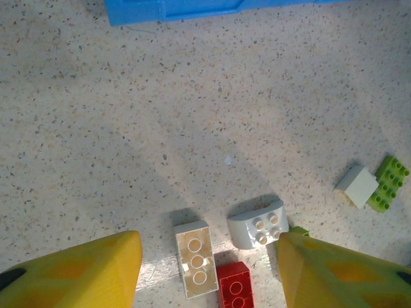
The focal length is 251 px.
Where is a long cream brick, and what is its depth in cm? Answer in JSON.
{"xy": [195, 260], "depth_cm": 22.9}
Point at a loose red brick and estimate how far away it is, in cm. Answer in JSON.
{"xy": [234, 287], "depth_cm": 24.3}
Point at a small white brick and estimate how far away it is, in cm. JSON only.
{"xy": [357, 186], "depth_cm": 27.9}
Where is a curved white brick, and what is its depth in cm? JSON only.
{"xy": [258, 223], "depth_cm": 24.3}
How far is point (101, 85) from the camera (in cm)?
22.0
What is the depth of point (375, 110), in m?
0.30
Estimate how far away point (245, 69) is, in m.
0.25
